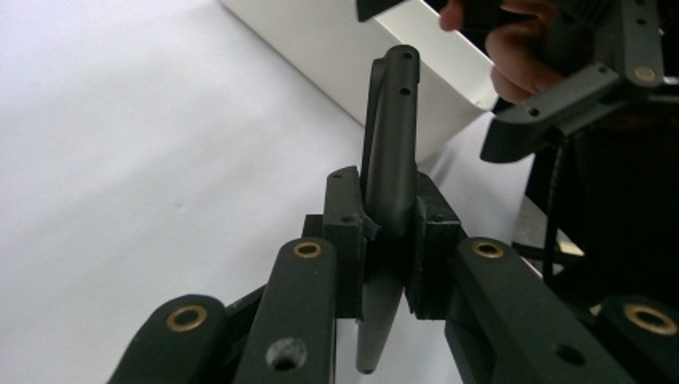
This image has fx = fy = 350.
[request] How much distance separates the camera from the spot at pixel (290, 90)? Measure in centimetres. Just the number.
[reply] 33
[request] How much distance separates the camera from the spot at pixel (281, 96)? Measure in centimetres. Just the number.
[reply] 32
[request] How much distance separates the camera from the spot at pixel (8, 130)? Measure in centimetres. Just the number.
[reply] 20
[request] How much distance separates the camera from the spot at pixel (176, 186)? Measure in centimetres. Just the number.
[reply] 23
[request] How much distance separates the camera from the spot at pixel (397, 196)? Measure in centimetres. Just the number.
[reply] 9
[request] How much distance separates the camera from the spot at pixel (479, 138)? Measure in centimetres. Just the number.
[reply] 44
